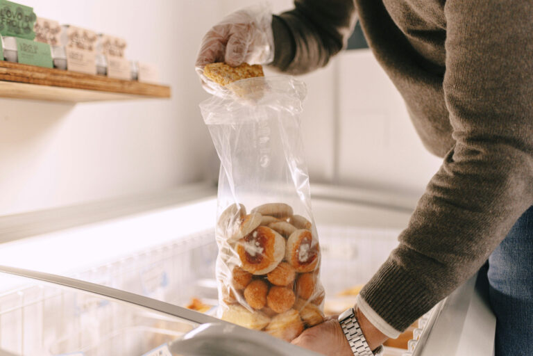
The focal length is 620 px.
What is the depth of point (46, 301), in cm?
99.8
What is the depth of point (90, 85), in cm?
117.5
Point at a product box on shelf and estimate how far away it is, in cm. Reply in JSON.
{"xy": [79, 49], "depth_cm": 118.0}
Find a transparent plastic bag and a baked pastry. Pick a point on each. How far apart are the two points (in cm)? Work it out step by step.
Transparent plastic bag: pixel (264, 208), depth ≈ 88.0 cm
Baked pastry: pixel (231, 72), depth ≈ 97.0 cm
Offset in the image plane ≈ 21.2 cm
Depth offset = 97.0 − 88.0 = 9.0 cm
Distance = √(offset in the image plane² + depth offset²) = √(21.2² + 9.0²) = 23.0 cm
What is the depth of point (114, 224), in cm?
123.6
